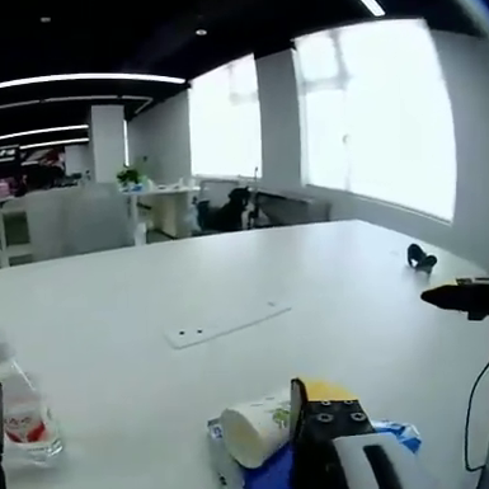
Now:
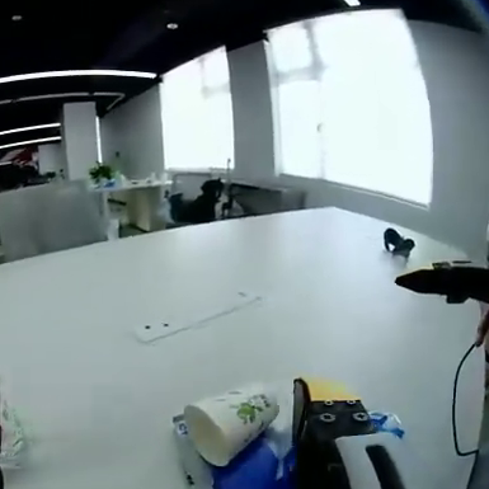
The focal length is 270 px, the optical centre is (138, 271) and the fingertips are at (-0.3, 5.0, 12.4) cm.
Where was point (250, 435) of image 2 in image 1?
[284, 439]
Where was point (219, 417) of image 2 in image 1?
[256, 421]
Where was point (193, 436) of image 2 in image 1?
[227, 439]
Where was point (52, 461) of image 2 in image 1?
[85, 461]
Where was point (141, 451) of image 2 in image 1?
[175, 453]
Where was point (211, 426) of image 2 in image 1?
[249, 429]
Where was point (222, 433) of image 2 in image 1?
[259, 437]
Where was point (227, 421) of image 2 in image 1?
[264, 425]
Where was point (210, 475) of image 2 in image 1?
[241, 477]
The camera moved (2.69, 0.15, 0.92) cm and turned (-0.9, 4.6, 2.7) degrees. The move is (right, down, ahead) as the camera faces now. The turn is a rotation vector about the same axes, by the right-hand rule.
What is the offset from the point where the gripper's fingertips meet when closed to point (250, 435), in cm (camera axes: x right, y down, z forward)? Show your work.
Match in image 1: (284, 439)
Lens distortion: too large to triangulate
Depth by eye ≈ 20.2 cm
Right of the camera ≈ 10.5 cm
Down from the camera ≈ 15.2 cm
Offset = (right, down, depth) - fingertips = (10.5, 15.2, 20.2) - (-0.3, 5.0, 12.4) = (10.8, 10.2, 7.8) cm
Is that point where the fingertips would close? no
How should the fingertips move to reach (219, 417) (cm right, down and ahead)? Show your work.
Match in image 1: (256, 421)
Lens distortion: too large to triangulate
Depth by eye ≈ 20.6 cm
Right of the camera ≈ 7.1 cm
Down from the camera ≈ 12.9 cm
Offset = (right, down, depth) - fingertips = (7.1, 12.9, 20.6) - (-0.3, 5.0, 12.4) = (7.4, 7.9, 8.2) cm
Is that point where the fingertips would close? no
